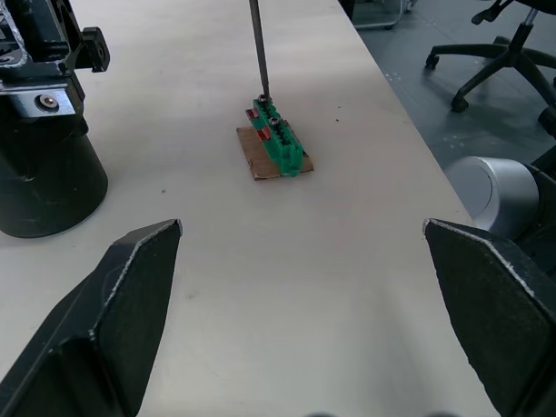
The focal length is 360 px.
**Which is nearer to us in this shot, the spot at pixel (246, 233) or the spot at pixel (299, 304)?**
The spot at pixel (299, 304), by the look of it.

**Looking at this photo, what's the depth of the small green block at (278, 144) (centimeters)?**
The camera is 16.2 centimetres from the small green block at (278, 144).

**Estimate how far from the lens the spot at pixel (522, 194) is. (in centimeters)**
The depth is 29.8 centimetres.

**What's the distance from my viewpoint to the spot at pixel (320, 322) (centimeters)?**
Maybe 11.8 centimetres.

